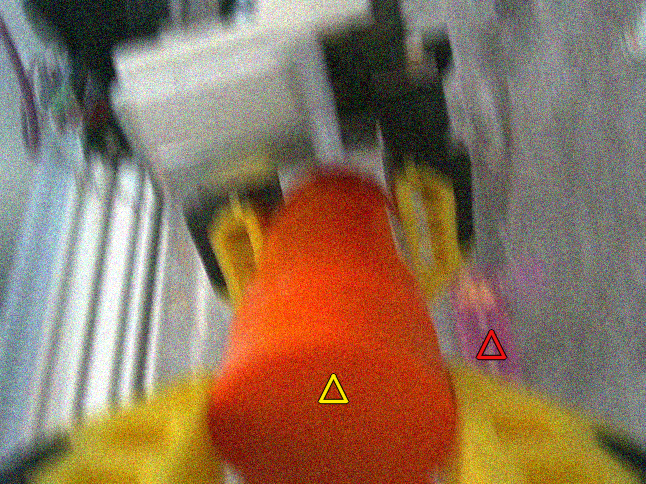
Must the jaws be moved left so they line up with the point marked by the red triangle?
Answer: no
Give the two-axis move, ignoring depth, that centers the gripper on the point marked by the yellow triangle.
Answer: 0.0 cm right, 2.1 cm up
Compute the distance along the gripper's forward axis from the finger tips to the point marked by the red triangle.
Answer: about 17.3 cm
